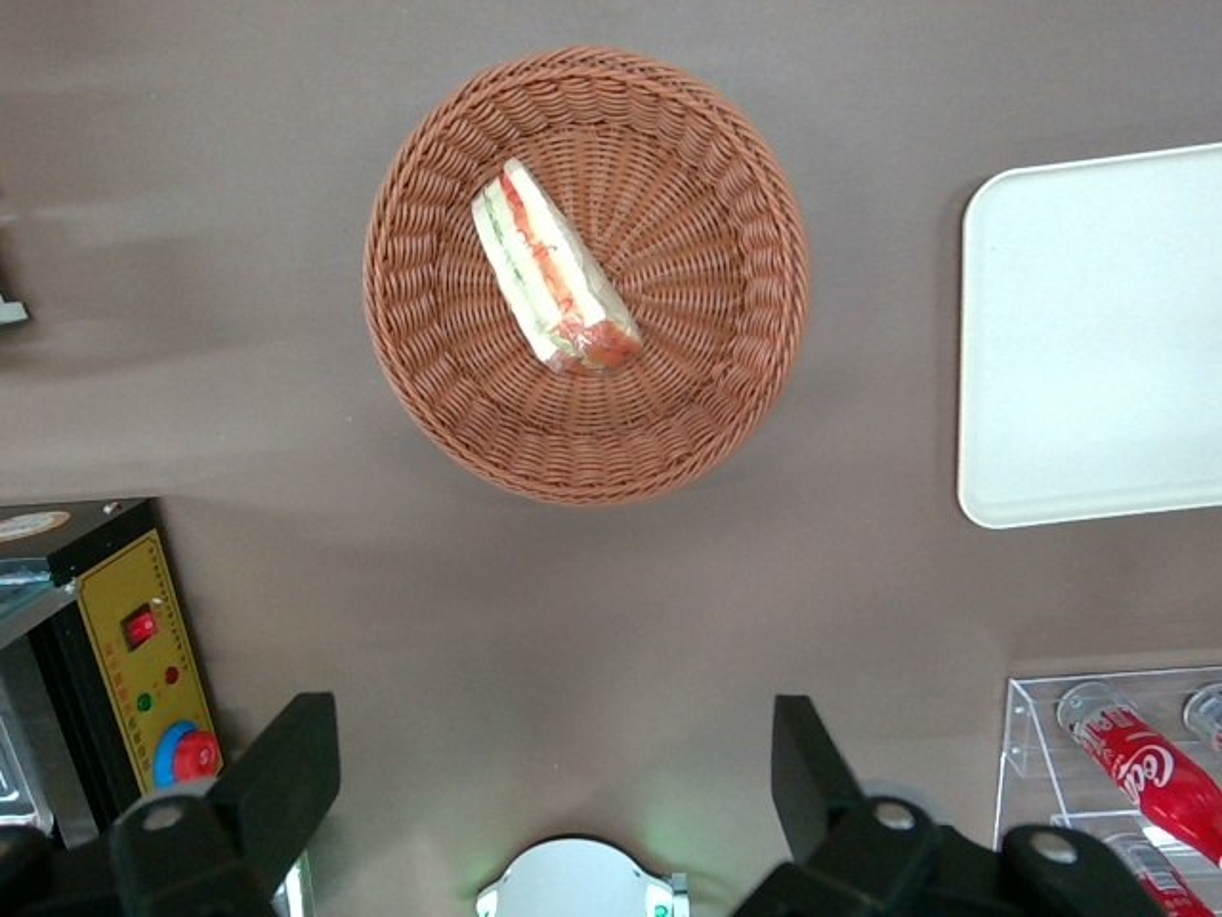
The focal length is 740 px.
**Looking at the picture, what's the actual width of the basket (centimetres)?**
28.8 cm

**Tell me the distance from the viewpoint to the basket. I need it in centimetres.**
50.4 cm

